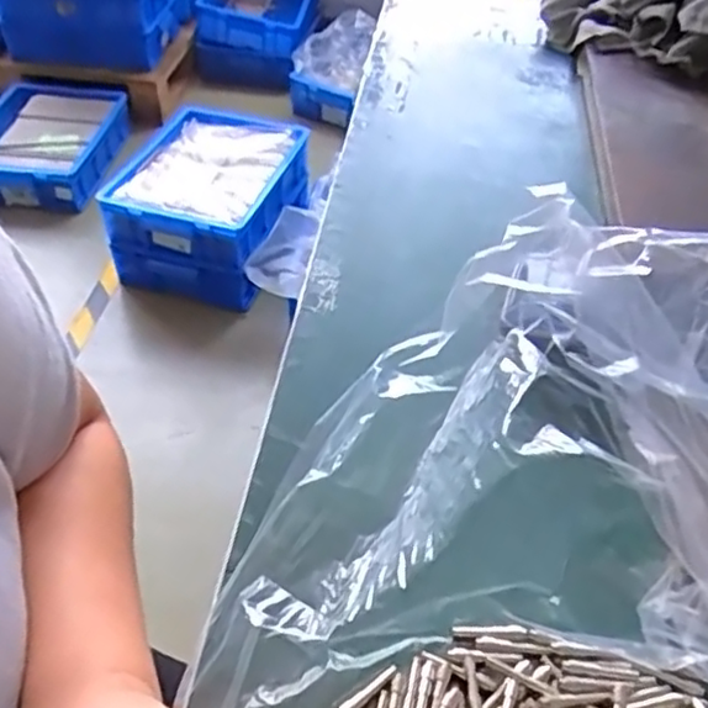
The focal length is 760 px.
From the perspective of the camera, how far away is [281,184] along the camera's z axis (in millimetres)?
1735

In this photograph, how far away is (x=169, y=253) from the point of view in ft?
5.042

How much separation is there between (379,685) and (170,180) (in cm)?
141.0

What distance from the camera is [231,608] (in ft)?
0.987

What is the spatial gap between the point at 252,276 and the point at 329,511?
1215mm

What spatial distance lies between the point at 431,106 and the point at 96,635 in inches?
20.39

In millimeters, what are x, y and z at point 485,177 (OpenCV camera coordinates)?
(97, -131, 562)

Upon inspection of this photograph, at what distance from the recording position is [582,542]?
290 millimetres

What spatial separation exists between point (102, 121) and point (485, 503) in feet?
6.545

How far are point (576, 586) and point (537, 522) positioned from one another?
3.0 cm

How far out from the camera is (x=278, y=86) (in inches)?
86.51

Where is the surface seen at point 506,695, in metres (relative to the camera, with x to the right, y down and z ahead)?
(0.057, 0.127, 0.283)

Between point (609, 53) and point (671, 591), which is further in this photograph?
point (609, 53)

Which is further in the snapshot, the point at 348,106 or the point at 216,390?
the point at 348,106

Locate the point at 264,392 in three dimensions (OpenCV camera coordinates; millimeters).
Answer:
(-173, 75, 1465)

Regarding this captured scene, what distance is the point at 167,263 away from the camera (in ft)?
5.110

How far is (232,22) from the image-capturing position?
233.3 centimetres

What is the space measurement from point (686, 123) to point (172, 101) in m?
2.039

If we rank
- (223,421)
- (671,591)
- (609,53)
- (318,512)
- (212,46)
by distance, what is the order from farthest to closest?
(212,46)
(223,421)
(609,53)
(318,512)
(671,591)

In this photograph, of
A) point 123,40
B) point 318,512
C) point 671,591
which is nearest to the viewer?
point 671,591

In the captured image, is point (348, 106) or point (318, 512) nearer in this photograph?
point (318, 512)

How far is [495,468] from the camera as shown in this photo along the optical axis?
278 mm

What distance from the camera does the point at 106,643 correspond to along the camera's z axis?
0.264 m
